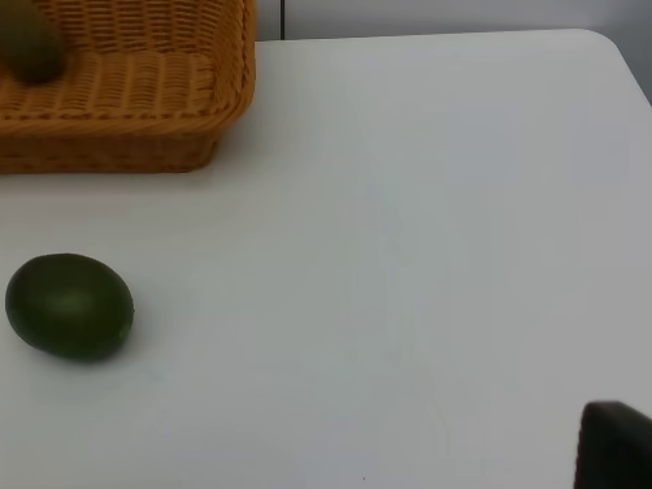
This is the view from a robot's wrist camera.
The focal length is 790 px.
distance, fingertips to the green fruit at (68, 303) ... 0.324 m
